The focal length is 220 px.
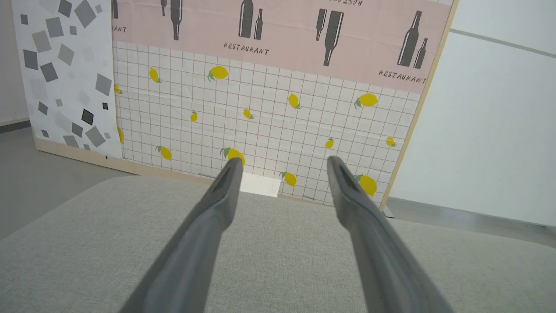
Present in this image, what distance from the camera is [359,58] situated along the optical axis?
30.13 inches

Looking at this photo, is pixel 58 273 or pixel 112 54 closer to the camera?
pixel 58 273

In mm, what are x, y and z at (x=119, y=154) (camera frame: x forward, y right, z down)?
(1054, -799, -12)

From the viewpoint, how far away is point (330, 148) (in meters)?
0.902

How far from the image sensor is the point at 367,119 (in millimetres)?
840

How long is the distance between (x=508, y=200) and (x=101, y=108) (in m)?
2.104

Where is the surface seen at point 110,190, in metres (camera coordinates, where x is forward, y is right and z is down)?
(0.406, -0.325, 0.067)

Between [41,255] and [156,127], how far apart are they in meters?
0.803

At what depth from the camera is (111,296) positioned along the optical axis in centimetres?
22.4

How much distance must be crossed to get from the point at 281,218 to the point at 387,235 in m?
0.341

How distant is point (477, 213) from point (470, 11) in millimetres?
1003

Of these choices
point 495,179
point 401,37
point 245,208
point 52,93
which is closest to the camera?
point 245,208

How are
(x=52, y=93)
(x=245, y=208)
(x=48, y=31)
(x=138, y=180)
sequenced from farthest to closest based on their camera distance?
1. (x=52, y=93)
2. (x=48, y=31)
3. (x=138, y=180)
4. (x=245, y=208)

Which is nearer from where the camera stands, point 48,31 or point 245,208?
point 245,208

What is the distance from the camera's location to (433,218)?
1135mm

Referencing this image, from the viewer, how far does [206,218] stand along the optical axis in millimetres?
75

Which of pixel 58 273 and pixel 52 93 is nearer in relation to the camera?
pixel 58 273

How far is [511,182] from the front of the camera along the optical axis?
41.29 inches

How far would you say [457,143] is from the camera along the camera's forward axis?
1.011m

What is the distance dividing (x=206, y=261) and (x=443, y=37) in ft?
3.194

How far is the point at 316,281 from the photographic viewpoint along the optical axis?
0.277 meters

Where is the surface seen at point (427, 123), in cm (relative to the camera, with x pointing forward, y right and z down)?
(99.4, 70.5, -15.5)

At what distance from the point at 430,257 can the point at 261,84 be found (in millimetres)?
738
